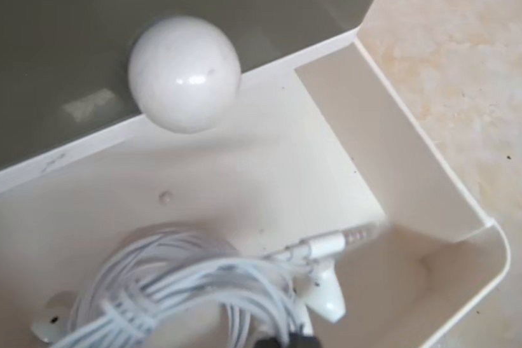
Tell me how wide the white knob at (182, 60) is.
Roughly 2.7cm.
Which has more distance from the camera: the drawer at (322, 158) or the white knob at (182, 60)?
The drawer.
